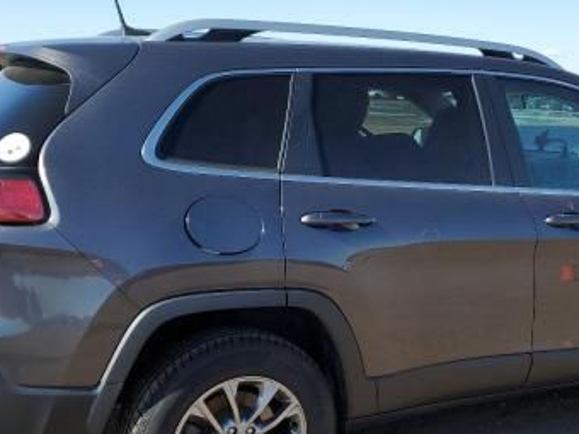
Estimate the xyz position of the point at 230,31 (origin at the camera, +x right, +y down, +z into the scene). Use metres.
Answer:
(-0.23, -0.72, 3.45)

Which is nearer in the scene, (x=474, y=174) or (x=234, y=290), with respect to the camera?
(x=234, y=290)

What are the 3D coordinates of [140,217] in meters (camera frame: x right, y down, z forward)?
(-0.50, 0.00, 2.95)

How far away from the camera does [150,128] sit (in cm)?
308

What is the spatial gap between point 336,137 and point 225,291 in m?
0.79

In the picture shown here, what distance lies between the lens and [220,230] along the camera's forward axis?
10.0 ft

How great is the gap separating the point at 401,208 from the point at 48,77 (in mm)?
1392

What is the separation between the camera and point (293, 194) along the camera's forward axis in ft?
10.5

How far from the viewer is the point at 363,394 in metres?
3.39

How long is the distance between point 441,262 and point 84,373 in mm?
1440

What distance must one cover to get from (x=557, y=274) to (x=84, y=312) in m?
2.03

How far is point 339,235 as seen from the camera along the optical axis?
325 centimetres

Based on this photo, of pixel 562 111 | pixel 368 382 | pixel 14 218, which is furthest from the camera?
pixel 562 111

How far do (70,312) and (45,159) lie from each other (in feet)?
1.68

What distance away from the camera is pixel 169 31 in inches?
134

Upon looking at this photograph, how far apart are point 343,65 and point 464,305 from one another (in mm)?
1094

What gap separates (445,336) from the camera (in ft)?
11.5

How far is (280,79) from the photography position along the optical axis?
3.35 m

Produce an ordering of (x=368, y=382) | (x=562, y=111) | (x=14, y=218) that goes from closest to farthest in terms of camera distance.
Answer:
(x=14, y=218) < (x=368, y=382) < (x=562, y=111)

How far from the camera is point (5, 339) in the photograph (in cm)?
286

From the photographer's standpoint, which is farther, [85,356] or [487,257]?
[487,257]

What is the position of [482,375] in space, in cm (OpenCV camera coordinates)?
(84, 68, 364)
